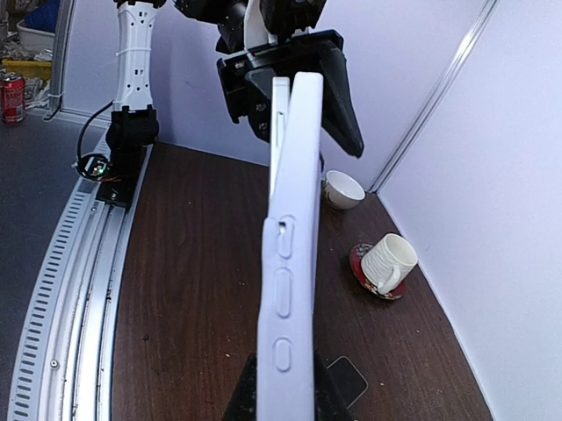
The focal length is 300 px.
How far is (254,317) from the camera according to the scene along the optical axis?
1.444 feet

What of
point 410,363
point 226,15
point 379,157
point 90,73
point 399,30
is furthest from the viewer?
point 379,157

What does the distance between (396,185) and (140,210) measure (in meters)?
0.764

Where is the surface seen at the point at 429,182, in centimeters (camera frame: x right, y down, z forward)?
(42.5, -7.5, 80.5)

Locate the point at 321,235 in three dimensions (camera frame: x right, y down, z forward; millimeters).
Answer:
(84, 62, 673)

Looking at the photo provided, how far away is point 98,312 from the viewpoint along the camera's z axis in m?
0.331

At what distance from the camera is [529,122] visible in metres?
0.534

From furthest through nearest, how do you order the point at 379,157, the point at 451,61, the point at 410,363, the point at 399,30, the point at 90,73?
1. the point at 379,157
2. the point at 451,61
3. the point at 399,30
4. the point at 90,73
5. the point at 410,363

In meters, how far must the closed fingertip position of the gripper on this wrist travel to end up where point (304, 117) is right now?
0.085

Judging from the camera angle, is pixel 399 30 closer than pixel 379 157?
Yes

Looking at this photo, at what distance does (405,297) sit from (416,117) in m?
0.567

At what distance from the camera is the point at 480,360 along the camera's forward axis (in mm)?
533

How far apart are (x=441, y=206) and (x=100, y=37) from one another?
972 millimetres

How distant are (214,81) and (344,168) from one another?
49.2cm

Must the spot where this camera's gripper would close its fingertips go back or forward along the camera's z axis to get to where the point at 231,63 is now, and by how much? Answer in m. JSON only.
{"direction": "forward", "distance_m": 0.102}

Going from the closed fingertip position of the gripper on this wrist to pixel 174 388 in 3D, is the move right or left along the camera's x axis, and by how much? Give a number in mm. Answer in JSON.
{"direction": "left", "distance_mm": 139}

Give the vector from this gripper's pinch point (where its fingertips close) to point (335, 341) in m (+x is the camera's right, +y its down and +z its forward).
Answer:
(0.083, 0.170, 0.373)

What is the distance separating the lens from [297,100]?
0.102 m

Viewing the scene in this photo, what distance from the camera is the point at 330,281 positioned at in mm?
570

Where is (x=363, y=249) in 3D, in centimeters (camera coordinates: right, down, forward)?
(18.1, 9.6, 67.2)

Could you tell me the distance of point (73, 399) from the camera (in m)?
0.233

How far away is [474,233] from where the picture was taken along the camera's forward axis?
0.644 meters

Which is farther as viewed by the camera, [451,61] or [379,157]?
[379,157]

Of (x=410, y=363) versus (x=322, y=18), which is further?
(x=322, y=18)

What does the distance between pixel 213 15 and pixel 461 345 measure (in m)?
0.793

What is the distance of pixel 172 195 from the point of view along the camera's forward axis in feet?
1.851

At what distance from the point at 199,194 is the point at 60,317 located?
1.222 feet
